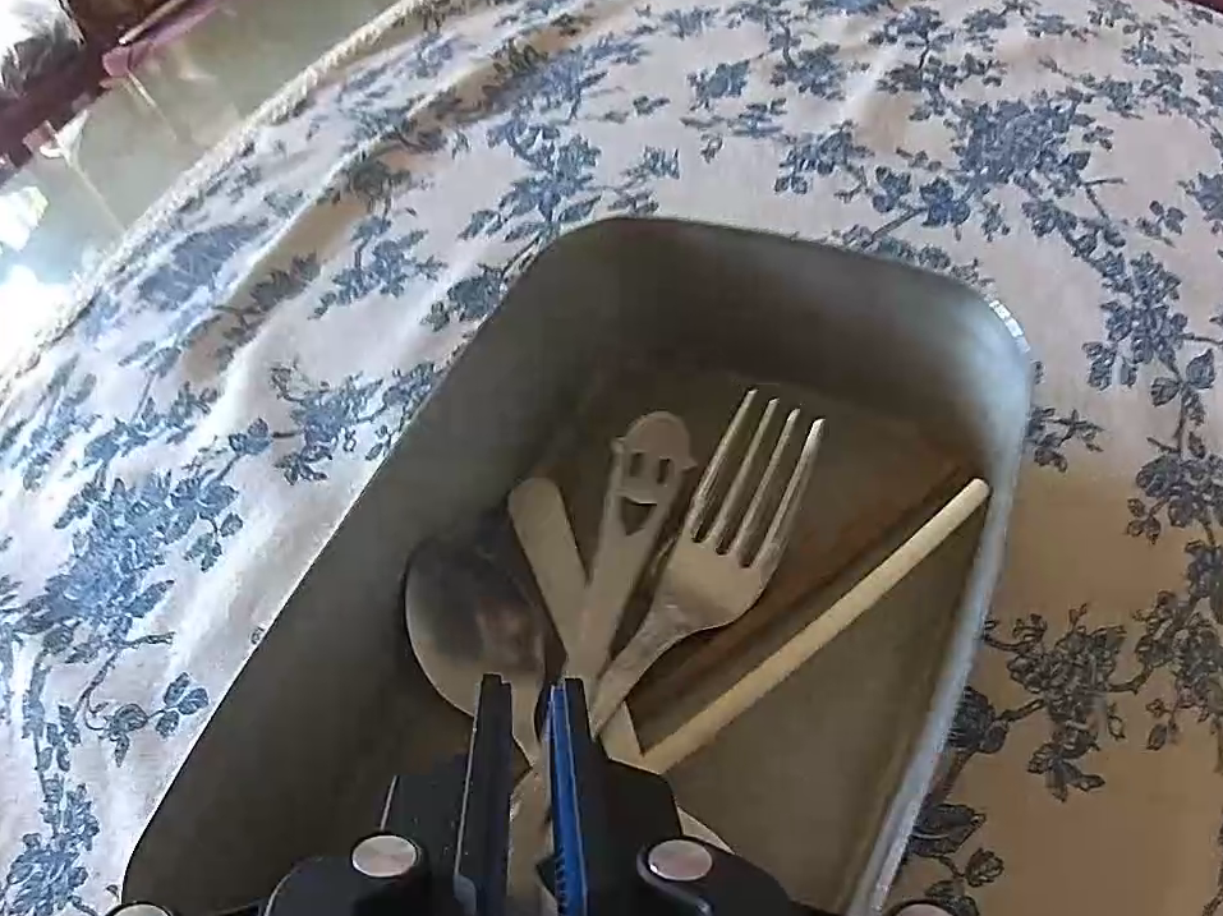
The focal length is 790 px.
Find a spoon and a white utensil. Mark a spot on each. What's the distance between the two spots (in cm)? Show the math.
Spoon: at (473, 626), depth ≈ 18.2 cm
White utensil: at (729, 544), depth ≈ 18.3 cm
Gap across the image ≈ 6.3 cm
Depth gap = 18.3 - 18.2 = 0.1 cm
Straight-line distance = sqrt(gap across the image^2 + depth gap^2) = sqrt(6.3^2 + 0.1^2) = 6.3 cm
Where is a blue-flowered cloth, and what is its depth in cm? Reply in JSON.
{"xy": [1198, 390], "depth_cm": 17.8}
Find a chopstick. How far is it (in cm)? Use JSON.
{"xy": [856, 603], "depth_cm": 16.4}
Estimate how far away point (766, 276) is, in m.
0.185
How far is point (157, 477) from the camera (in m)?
0.269
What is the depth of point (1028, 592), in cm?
16.5
